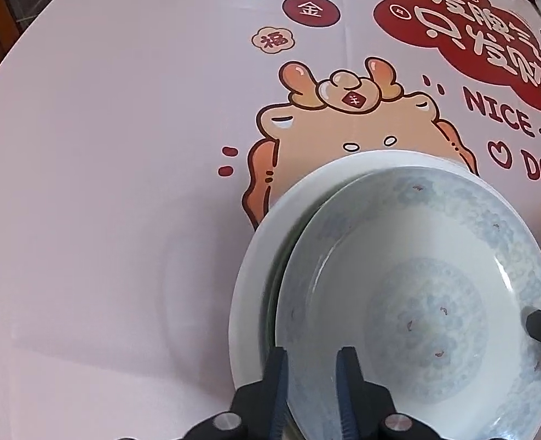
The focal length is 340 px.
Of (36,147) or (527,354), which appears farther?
(36,147)

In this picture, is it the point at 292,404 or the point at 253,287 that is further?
the point at 253,287

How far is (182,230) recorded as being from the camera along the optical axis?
0.19m

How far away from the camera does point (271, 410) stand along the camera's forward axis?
79 mm

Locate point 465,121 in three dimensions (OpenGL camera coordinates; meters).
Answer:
(0.164, 0.091, -0.248)

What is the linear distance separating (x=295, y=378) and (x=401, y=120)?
0.20 meters

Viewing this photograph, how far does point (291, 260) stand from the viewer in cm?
15.4

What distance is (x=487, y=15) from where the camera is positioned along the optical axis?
35.4cm

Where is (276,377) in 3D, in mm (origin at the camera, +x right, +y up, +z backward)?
(1, -48, -95)

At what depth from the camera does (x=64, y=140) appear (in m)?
0.21

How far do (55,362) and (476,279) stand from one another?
0.26m

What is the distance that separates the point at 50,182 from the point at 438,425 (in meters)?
0.28

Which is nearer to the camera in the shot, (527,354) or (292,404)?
(292,404)

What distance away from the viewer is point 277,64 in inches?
9.65

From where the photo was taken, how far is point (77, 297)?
169 mm

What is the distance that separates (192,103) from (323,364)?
18.7 centimetres

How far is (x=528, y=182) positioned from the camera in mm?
236

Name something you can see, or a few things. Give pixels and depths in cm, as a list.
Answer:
- counter (89,231): 18.4 cm
- white plate (253,297): 15.7 cm
